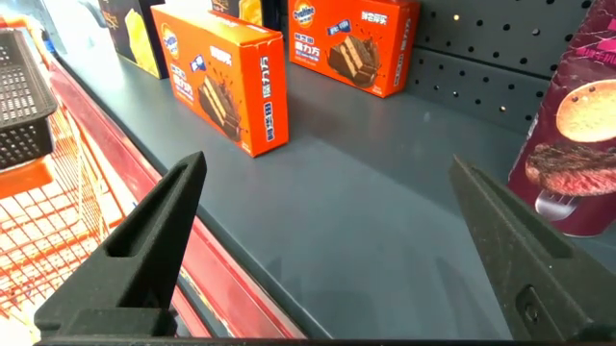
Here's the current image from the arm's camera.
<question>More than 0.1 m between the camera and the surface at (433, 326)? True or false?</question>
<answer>true</answer>
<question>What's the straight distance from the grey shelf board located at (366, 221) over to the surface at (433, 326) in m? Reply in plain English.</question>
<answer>I get 0.077 m.</answer>
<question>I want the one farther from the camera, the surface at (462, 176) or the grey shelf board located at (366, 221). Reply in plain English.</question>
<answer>The grey shelf board located at (366, 221) is further away.</answer>
